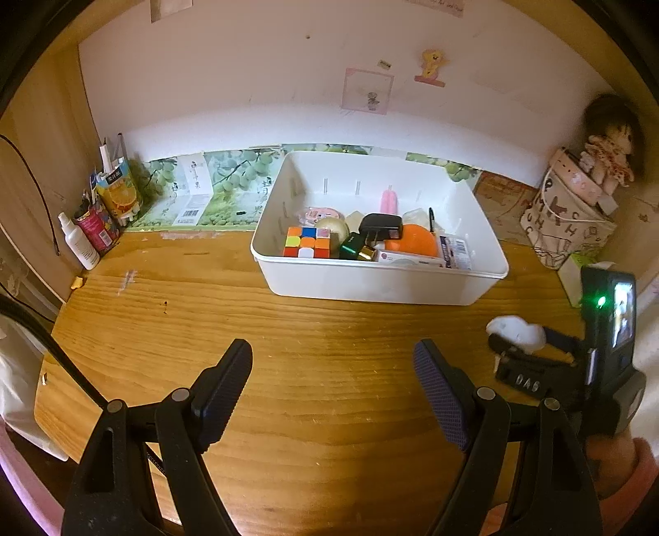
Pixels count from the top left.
Seen from the camera, the spot at pixel (356, 234) lies at a depth of 347 millimetres.
The distance between the camera and the spot at pixel (527, 188) comes out to 404 millimetres.
The z-distance from the camera to the spot at pixel (360, 426) is 237 millimetres.
The camera is separated from the spot at pixel (413, 91) by 299 millimetres.
Out of the spot at pixel (463, 236) and the spot at pixel (351, 414), closest to the camera is the spot at pixel (351, 414).
Relative to the camera, the spot at pixel (357, 287) sits at a depth of 297 millimetres.
